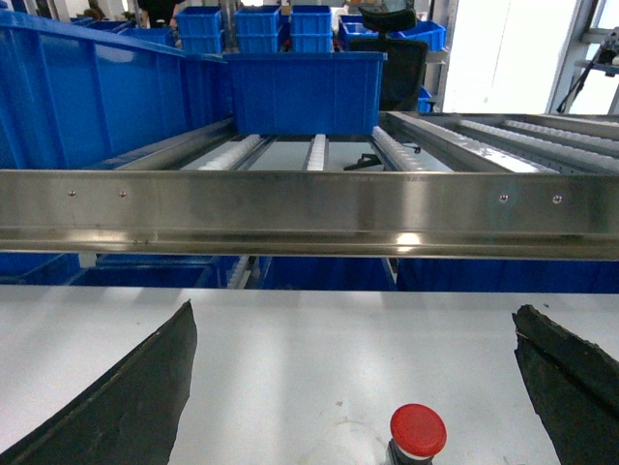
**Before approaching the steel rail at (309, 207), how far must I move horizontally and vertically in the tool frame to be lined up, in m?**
Shift 0.016 metres to the left and 0.110 metres down.

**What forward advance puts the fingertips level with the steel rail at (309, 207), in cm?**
About 29.7 centimetres along the axis.

